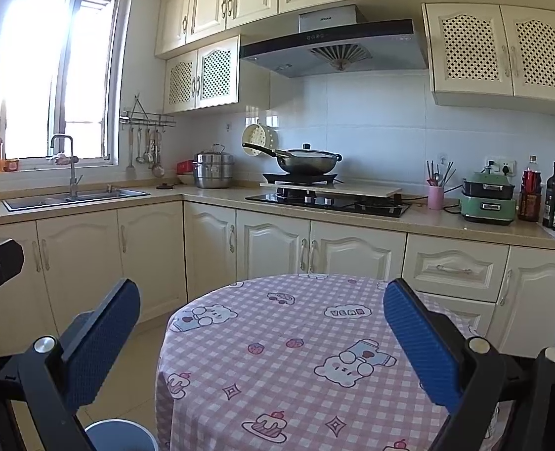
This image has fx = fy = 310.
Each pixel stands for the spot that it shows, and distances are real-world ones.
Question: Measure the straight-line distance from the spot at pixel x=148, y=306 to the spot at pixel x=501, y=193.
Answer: 1.79 meters

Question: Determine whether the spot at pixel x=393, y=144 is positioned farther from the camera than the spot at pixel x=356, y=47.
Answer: Yes

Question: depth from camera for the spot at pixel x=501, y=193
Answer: 0.91 meters

